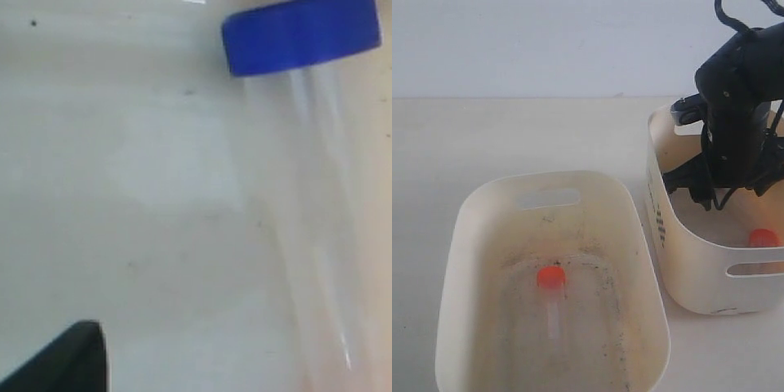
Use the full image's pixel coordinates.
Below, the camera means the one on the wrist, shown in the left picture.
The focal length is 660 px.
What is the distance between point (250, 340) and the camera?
0.17 metres

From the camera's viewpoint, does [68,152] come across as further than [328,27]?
Yes

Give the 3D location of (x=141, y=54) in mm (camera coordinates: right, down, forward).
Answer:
(-12, -32, 153)

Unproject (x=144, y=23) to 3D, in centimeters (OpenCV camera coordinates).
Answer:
(-1.1, -3.9, 15.2)

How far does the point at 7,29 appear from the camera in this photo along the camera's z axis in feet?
0.49

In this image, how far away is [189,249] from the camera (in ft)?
0.53

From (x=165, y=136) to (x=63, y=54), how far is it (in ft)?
0.09

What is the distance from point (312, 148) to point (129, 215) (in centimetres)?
4.7

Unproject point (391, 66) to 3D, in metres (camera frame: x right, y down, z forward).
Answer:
(0.048, -0.032, 0.158)

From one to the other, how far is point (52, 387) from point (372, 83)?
10.5cm

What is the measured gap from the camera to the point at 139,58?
0.503 feet

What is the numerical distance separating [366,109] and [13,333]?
0.10 metres

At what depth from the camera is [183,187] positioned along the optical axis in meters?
0.16

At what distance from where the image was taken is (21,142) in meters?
0.15

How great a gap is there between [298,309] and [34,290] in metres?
0.06

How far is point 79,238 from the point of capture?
0.16 m

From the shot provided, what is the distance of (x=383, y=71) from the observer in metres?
0.16

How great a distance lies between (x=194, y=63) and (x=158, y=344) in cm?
6.7

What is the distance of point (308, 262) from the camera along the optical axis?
6.49 inches

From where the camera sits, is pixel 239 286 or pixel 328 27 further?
pixel 239 286
